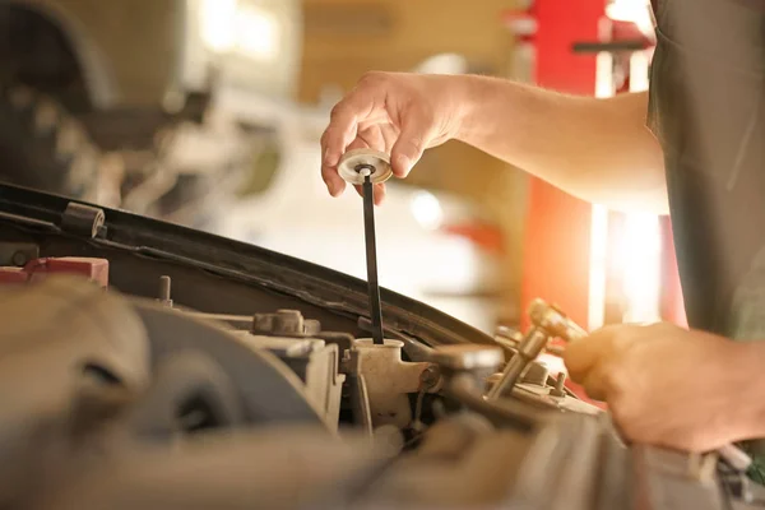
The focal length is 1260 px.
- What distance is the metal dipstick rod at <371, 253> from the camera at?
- 122.2cm.
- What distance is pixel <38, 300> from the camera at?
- 92.7cm.
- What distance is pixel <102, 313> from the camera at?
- 92.7cm.
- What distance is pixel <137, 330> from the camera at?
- 94.3cm.
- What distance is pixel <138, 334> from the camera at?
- 94.2cm.
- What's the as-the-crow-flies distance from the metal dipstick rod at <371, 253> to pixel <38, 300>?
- 38.3cm.
